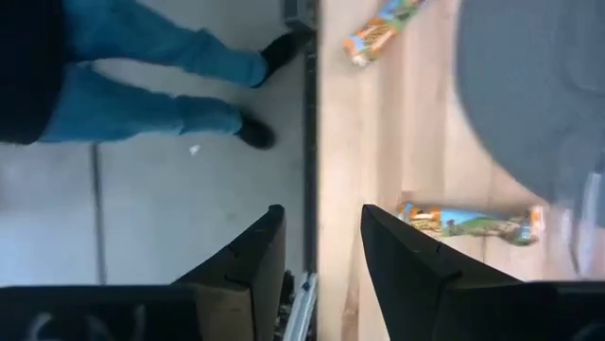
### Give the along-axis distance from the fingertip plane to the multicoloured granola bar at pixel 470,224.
6.5 in

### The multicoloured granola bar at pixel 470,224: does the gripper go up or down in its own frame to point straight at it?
down

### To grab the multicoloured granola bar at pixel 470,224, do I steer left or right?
right

